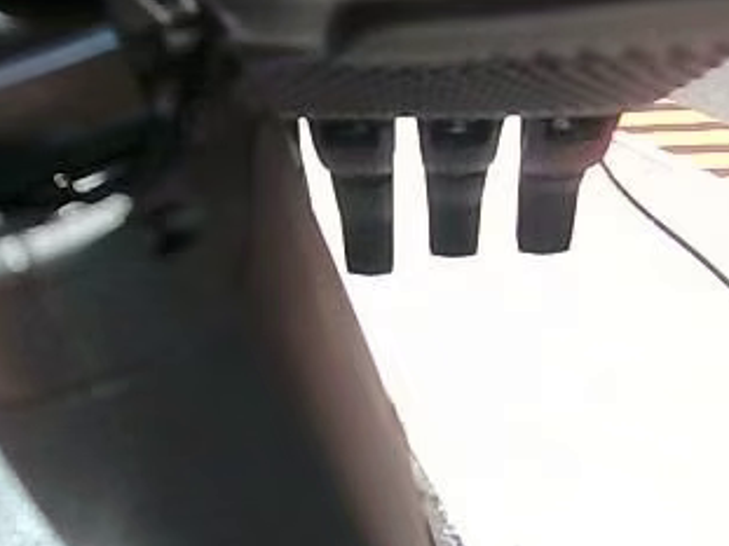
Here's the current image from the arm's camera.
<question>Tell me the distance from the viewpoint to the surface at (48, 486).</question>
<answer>64 millimeters</answer>
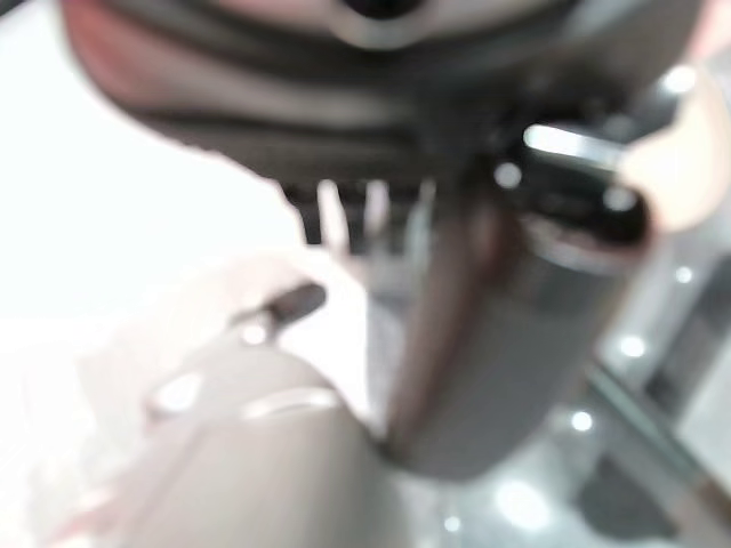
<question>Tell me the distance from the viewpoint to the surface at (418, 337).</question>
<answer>72 millimeters</answer>
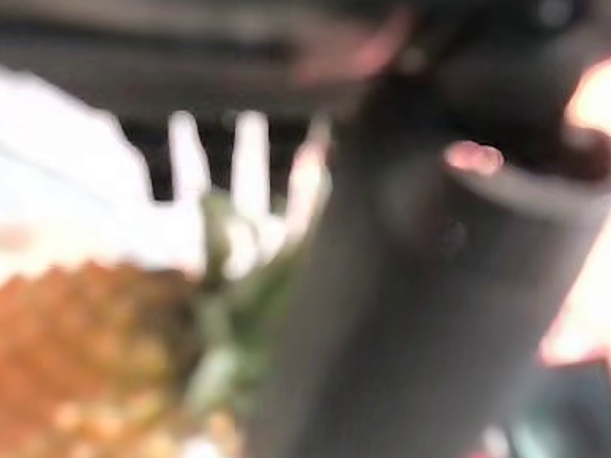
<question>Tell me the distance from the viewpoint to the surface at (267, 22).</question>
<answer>51 millimeters</answer>
